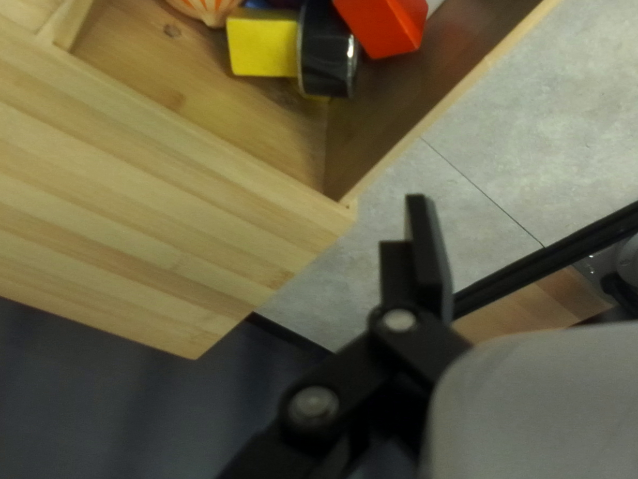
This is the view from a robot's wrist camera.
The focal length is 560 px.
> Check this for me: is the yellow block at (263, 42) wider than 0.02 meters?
yes
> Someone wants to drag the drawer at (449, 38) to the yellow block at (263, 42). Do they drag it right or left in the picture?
left
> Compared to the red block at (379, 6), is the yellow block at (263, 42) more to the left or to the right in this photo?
left
